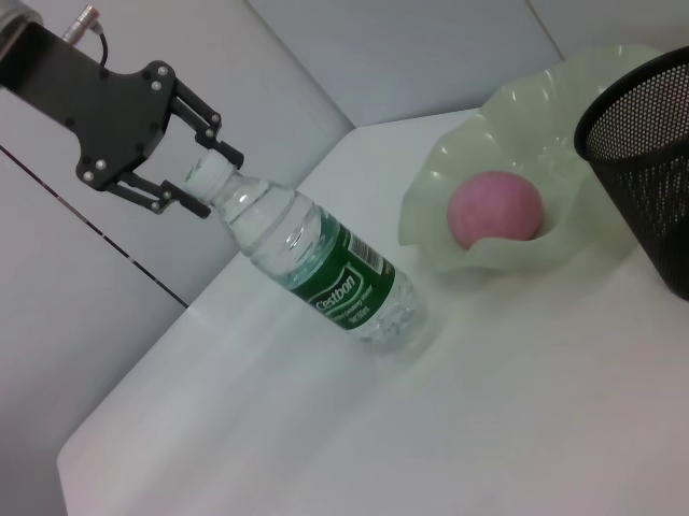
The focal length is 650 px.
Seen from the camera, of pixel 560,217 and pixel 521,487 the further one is pixel 560,217.
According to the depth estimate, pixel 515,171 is 54 cm from the camera.
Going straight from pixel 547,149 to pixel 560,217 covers 9 cm.
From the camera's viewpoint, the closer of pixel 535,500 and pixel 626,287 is pixel 535,500.
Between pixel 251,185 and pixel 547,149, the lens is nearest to pixel 251,185.
